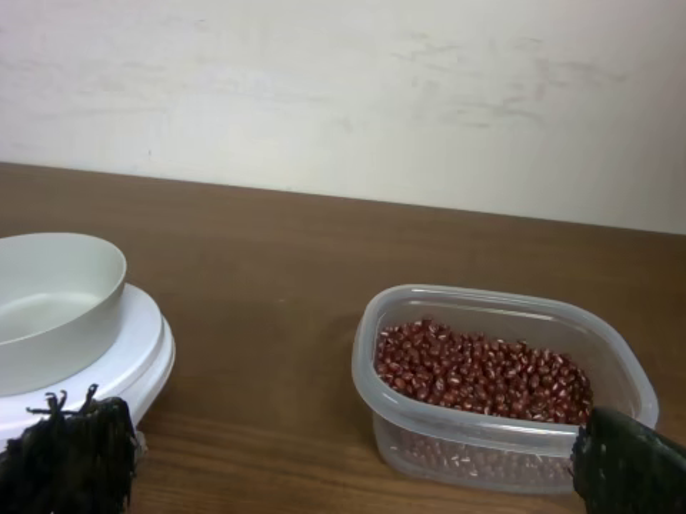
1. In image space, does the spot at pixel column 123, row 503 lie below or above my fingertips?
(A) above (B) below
(B)
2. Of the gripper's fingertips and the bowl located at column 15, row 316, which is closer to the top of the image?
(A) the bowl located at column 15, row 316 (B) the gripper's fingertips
(A)
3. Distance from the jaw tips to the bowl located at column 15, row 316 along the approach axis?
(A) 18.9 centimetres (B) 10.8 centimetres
(A)
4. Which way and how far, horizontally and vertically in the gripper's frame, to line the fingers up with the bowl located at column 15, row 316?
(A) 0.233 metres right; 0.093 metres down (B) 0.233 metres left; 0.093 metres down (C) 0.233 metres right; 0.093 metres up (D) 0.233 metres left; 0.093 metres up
(B)
